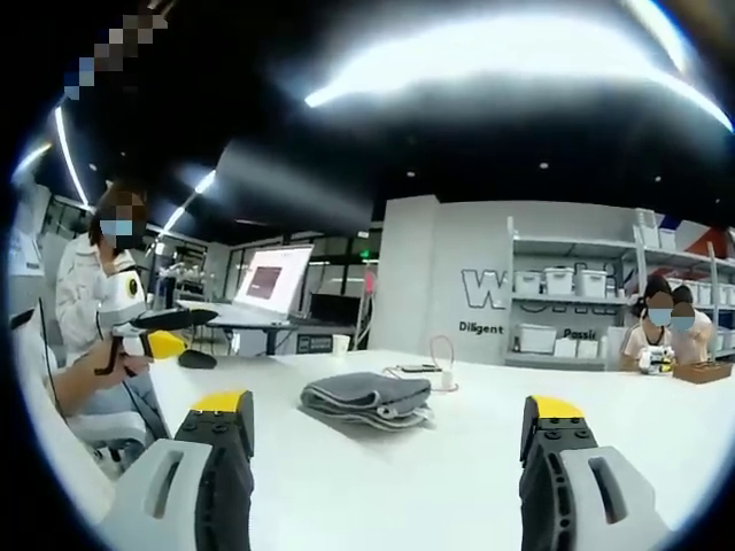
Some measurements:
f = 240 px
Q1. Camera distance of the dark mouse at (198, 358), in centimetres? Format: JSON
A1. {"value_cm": 43.9}

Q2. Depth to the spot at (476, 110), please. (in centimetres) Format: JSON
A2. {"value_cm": 164.2}

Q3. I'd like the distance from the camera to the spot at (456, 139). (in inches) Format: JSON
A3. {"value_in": 81.5}

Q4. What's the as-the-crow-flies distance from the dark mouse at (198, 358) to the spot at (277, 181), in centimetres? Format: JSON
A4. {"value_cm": 57.8}

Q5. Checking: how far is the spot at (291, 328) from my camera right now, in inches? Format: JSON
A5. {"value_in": 25.8}

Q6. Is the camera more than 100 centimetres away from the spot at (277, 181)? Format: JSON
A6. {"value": false}

